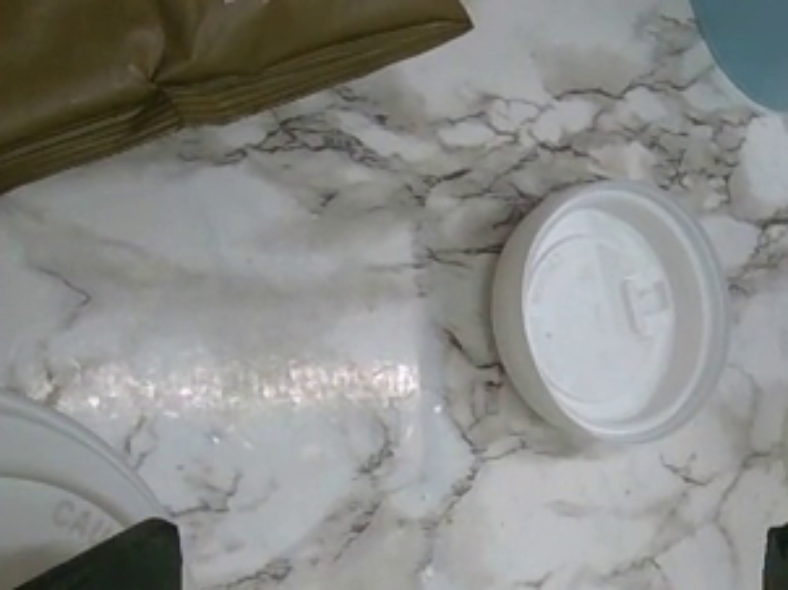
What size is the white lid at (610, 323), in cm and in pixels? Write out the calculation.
True size ≈ 9.0 cm
Edges: (610, 184), (610, 439)
Apparent size = 439 - 184 = 255 px
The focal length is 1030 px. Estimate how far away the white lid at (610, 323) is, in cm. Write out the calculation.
Depth = focal length × true size / apparent size = 1030 × 9.0 / 255 = 36.4 cm
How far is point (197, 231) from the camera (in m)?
0.30
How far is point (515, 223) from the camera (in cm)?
37.2
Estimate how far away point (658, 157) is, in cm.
42.4
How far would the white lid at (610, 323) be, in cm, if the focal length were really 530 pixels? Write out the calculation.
Depth = focal length × true size / apparent size = 530 × 9.0 / 255 = 18.7 cm
